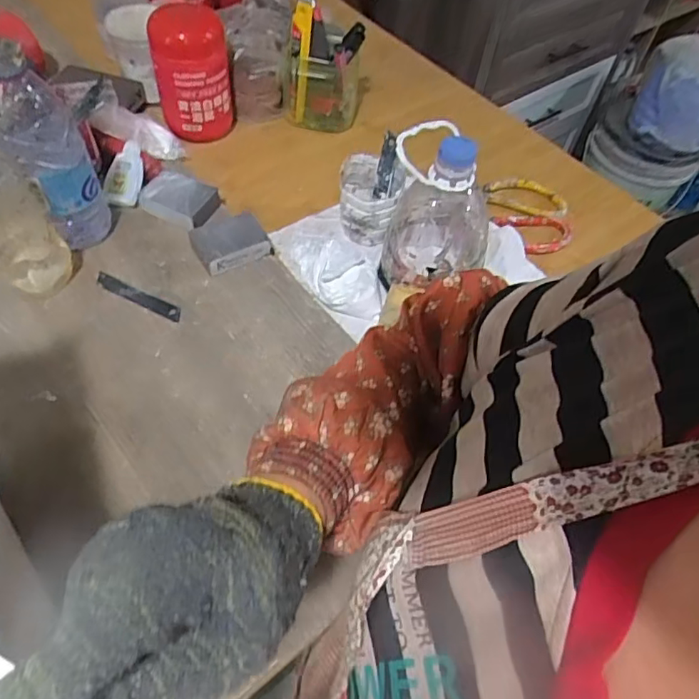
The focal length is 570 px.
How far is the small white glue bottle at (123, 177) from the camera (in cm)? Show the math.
Edge pixels: (136, 141), (115, 205)
Real size ~ 7.3 cm
Apparent size = sqrt((136 - 115)**2 + (205 - 141)**2) = 67 px
Depth = focal length * real size / apparent size = 570 * 7.3 / 67 = 62.1 cm
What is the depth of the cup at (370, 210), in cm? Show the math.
Edge pixels: (372, 154), (372, 246)
Real size ~ 9.8 cm
Apparent size = 246 - 154 = 92 px
Depth = focal length * real size / apparent size = 570 * 9.8 / 92 = 60.7 cm
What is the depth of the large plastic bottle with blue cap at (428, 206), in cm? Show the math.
Edge pixels: (444, 119), (421, 285)
Real size ~ 16.3 cm
Apparent size = sqrt((444 - 421)**2 + (285 - 119)**2) = 168 px
Depth = focal length * real size / apparent size = 570 * 16.3 / 168 = 55.3 cm
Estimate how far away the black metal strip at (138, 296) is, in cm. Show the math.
Edge pixels: (97, 278), (180, 316)
Real size ~ 8.9 cm
Apparent size = sqrt((180 - 97)**2 + (316 - 278)**2) = 91 px
Depth = focal length * real size / apparent size = 570 * 8.9 / 91 = 55.7 cm
